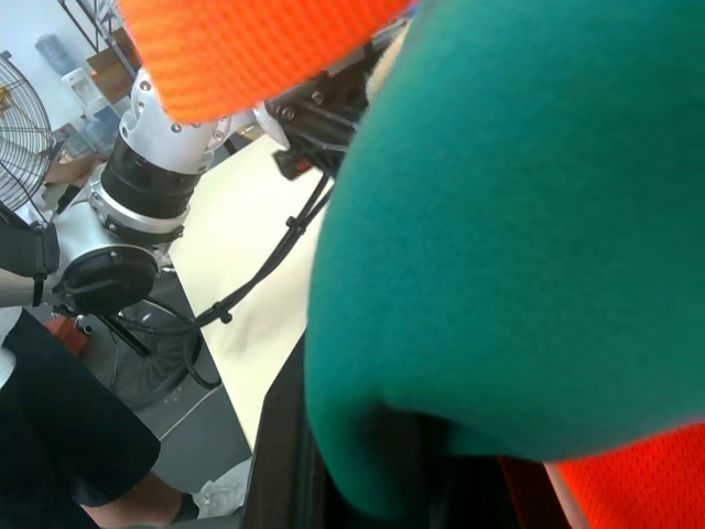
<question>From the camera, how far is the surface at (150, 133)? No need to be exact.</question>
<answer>roughly 24 cm</answer>
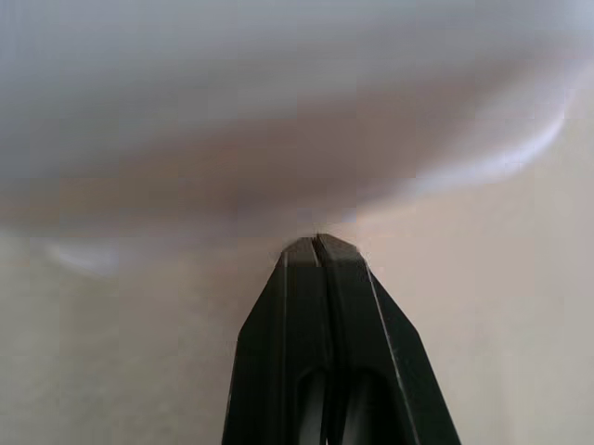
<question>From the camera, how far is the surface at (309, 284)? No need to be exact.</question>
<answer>roughly 7 cm</answer>
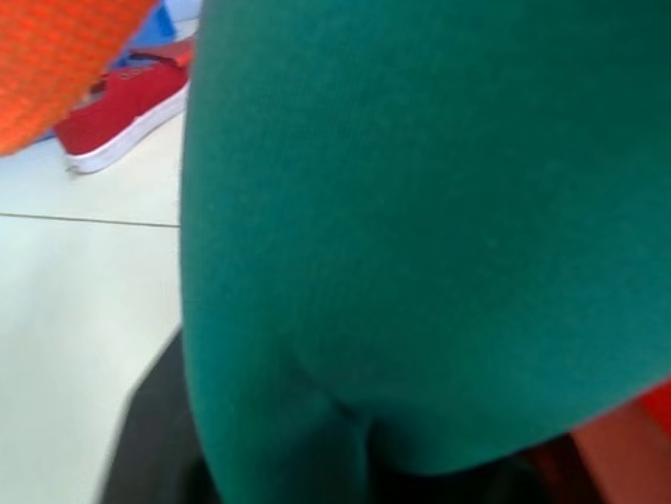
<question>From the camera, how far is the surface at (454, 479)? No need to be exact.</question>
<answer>roughly 6 cm</answer>
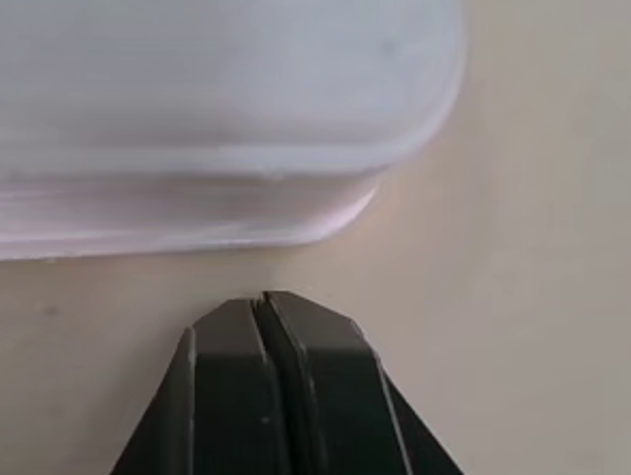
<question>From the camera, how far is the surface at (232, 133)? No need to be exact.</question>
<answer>roughly 8 cm</answer>
